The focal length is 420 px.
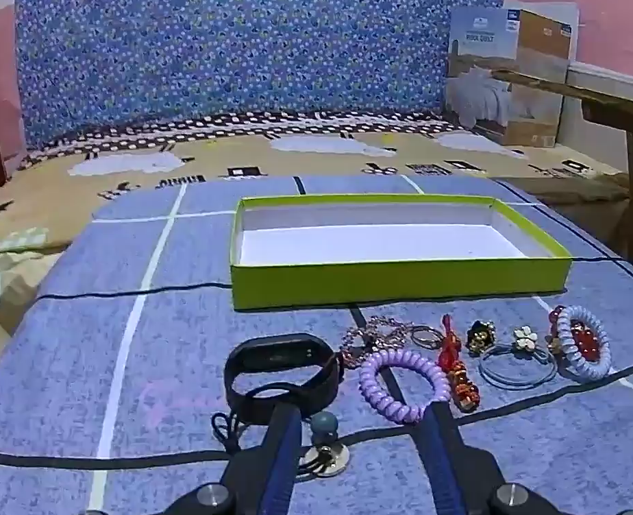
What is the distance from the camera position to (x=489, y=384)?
22.5cm

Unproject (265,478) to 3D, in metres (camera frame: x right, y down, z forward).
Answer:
(-0.012, 0.046, 0.081)

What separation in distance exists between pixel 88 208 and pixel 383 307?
0.612 meters

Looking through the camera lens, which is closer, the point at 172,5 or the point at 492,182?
the point at 492,182

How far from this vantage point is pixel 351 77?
1.540m

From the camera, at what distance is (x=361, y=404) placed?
0.211 meters

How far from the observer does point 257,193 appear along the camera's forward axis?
0.528m

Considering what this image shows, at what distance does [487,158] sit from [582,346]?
3.298 ft

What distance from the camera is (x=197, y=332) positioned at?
0.876ft

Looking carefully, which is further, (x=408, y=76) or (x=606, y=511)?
(x=408, y=76)

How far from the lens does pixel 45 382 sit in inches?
8.33

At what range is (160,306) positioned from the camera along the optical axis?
0.293m

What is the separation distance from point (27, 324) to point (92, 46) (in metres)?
1.387

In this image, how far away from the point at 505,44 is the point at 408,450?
147.7 cm

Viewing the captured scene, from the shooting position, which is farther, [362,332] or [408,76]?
[408,76]

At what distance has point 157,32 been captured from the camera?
4.186ft

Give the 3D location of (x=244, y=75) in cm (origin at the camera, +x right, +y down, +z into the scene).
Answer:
(-27.2, -67.0, 144.0)
